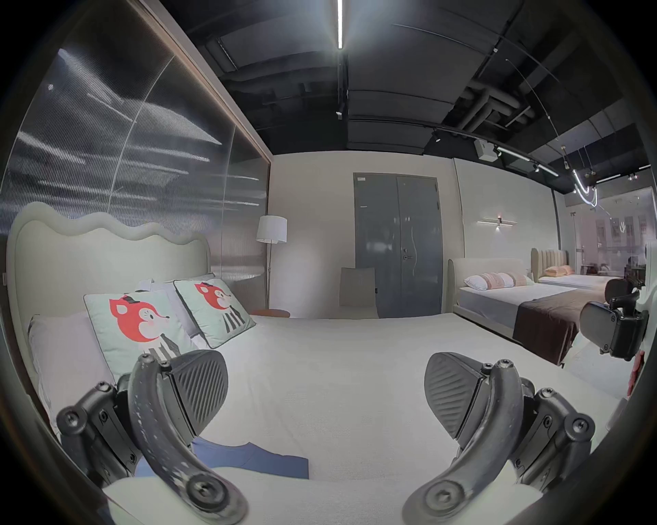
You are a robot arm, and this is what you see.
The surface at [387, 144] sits 2.72 m from the camera.
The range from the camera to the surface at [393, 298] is 2.91 m.
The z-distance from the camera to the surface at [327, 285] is 2.93 m.
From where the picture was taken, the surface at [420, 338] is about 0.92 m away.
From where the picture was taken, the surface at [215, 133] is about 1.45 m away.
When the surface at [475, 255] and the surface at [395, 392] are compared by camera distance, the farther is the surface at [475, 255].
